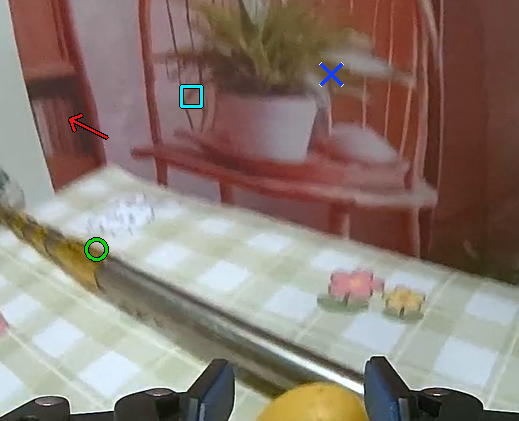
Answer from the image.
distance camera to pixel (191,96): 0.69 m
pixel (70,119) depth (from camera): 0.84 m
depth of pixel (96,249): 0.42 m
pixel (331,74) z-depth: 0.56 m
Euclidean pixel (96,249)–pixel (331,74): 0.33 m
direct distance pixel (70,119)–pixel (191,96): 0.29 m
